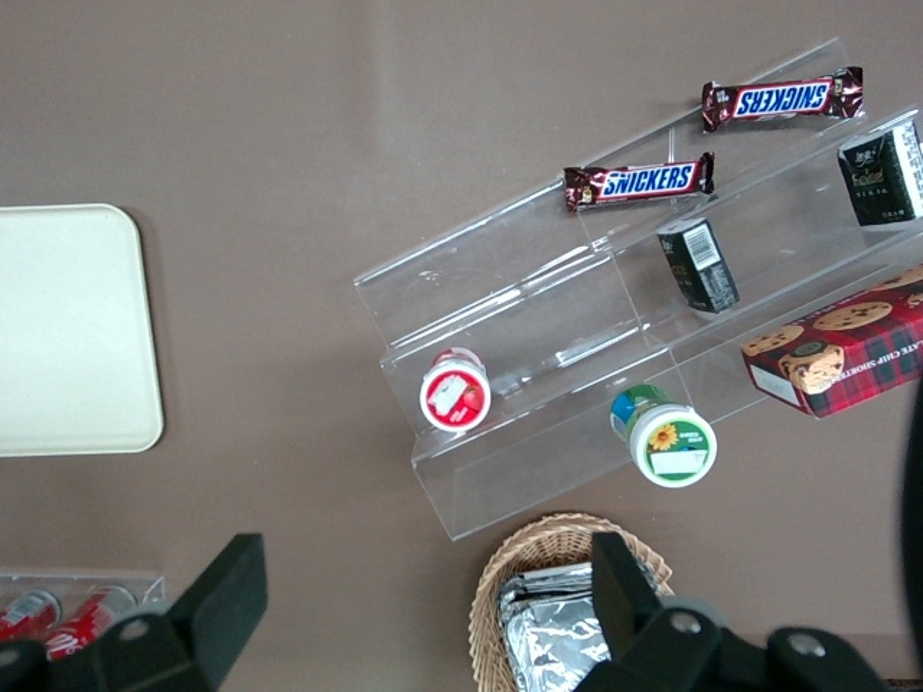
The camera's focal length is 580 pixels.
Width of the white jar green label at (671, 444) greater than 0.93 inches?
Yes
